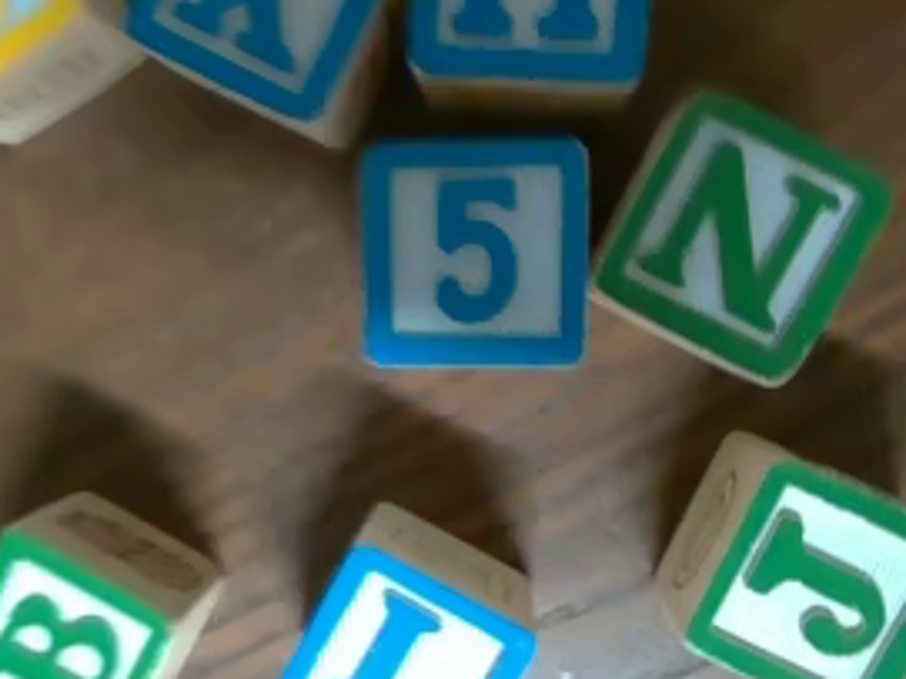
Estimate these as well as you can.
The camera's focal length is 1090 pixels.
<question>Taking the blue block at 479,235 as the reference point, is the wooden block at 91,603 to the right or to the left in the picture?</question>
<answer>Left</answer>
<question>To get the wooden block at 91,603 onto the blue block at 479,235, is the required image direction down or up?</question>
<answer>Up</answer>
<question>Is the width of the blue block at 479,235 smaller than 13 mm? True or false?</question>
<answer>False</answer>
